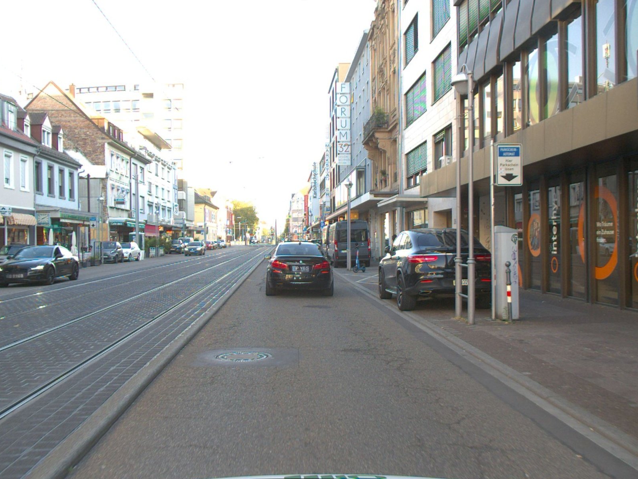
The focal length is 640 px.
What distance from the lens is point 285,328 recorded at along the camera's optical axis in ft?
37.6

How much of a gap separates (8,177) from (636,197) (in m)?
35.6

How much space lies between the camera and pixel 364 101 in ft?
175

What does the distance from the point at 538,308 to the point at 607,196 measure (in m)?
2.71

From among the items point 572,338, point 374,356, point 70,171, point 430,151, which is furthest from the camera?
point 70,171

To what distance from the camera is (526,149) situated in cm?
1413

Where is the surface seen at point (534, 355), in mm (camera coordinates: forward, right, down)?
(8726, 2886, 1476)

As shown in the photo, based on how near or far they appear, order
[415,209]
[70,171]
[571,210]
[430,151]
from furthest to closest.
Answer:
[70,171], [415,209], [430,151], [571,210]

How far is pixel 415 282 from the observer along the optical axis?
13379 millimetres

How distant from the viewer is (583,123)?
11563mm

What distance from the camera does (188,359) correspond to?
27.3 ft

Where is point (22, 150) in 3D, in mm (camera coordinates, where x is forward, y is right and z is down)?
(39193, -18312, -5237)

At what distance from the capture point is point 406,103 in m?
35.9

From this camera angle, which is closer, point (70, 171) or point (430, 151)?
point (430, 151)

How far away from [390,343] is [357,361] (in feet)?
5.07

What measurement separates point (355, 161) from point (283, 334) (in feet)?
161

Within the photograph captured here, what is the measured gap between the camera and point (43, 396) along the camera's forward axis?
614cm

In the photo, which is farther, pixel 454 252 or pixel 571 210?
pixel 571 210

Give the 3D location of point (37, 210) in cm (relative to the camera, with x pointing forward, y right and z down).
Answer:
(4195, -1857, -183)

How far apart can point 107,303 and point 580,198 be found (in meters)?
11.8

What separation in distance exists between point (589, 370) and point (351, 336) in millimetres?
3911

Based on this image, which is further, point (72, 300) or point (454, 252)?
point (72, 300)

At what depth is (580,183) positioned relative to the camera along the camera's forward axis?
15.9 m
